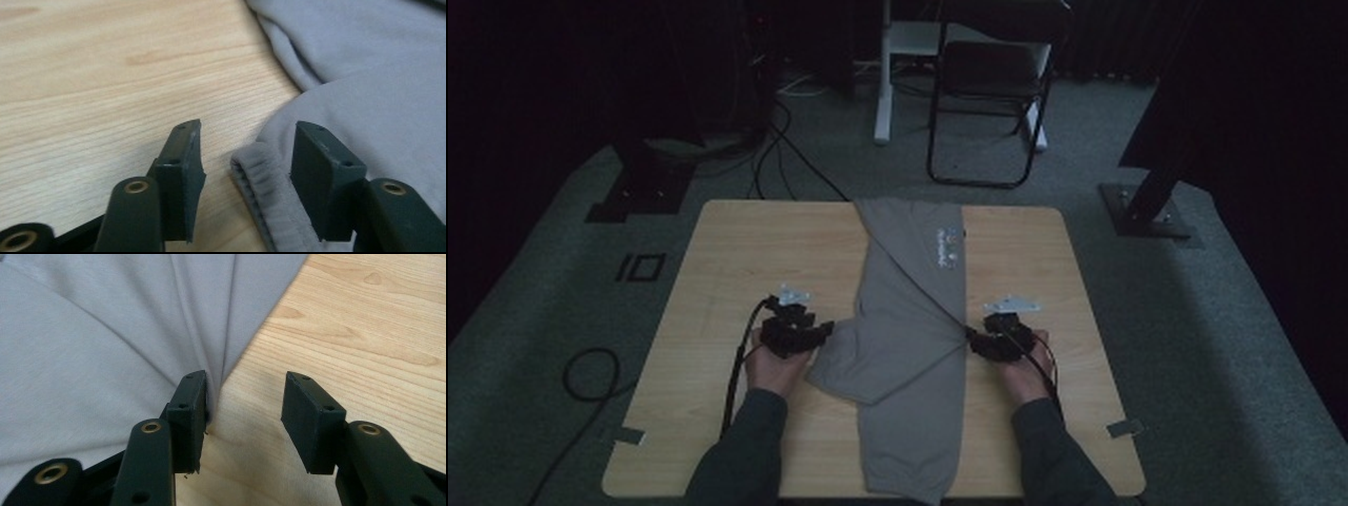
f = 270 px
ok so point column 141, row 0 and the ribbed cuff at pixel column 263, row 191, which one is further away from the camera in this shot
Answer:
point column 141, row 0
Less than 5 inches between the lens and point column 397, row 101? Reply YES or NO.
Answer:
NO
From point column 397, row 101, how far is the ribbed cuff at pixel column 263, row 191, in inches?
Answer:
approximately 4.5 inches
